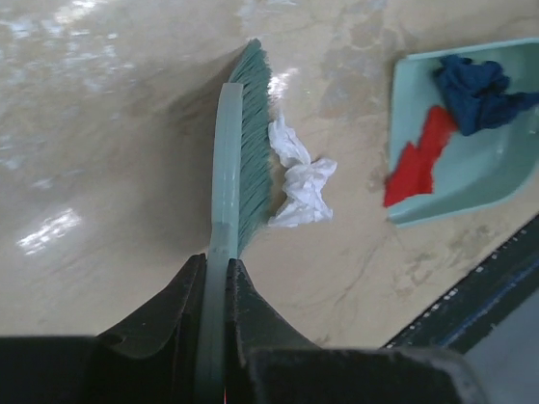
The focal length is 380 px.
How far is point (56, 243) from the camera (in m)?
0.219
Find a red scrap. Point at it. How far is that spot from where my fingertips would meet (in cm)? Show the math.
Where the fingertips would meet: pixel (215, 264), depth ≈ 14.8 cm
Red scrap: pixel (411, 179), depth ≈ 32.0 cm
Forward = object depth − fingertip depth = 32.0 − 14.8 = 17.2 cm
Right of the fingertips ≈ 15.7 cm
Down from the fingertips ≈ -4.4 cm
Straight-line distance = √(forward² + right² + down²) = √(17.2² + 15.7² + (-4.4)²) = 23.7 cm
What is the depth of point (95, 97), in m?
0.202
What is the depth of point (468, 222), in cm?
38.0
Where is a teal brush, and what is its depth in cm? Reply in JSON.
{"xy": [248, 155], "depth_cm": 22.1}
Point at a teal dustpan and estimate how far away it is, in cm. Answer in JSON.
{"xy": [482, 168], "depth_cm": 34.4}
